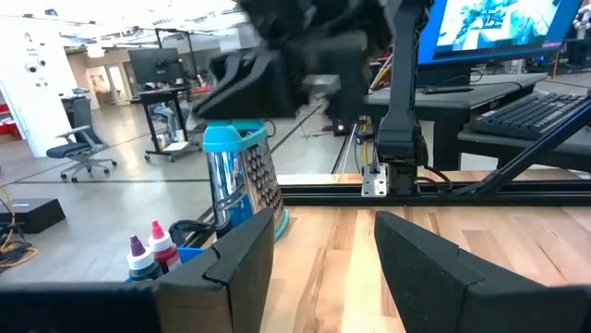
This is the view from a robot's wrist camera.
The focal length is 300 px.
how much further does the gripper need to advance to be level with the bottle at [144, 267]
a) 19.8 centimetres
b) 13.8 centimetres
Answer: a)
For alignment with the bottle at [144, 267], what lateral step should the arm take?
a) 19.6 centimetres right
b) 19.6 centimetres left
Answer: b)
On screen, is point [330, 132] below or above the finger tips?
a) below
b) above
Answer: b)
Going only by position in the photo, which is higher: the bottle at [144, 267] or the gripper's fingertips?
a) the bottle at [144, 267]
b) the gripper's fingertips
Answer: b)
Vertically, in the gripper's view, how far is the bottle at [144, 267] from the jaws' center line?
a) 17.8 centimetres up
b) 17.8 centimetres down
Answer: b)
